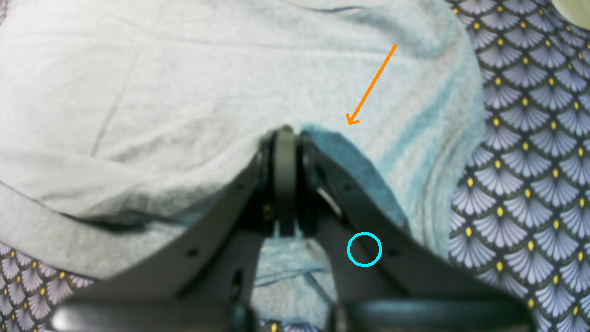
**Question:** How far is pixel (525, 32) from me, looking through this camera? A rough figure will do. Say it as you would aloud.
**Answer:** Twenty-five centimetres.

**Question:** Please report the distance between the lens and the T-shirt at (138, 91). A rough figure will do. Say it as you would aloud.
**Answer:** Twenty-seven centimetres.

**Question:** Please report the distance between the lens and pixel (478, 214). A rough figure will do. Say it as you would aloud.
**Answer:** Twenty centimetres.

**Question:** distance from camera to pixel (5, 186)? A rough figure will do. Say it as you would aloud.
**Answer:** Twenty-six centimetres.

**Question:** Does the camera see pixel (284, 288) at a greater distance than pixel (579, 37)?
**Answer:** No.

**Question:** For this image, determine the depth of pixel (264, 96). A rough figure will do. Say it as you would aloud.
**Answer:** Twenty-six centimetres.

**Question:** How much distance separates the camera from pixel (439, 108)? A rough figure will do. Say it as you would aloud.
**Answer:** Twenty-three centimetres.

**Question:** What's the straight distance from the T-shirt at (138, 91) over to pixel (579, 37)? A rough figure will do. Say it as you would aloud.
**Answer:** Forty-five centimetres.

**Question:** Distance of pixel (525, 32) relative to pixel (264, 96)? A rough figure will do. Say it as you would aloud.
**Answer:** Twenty-seven centimetres.

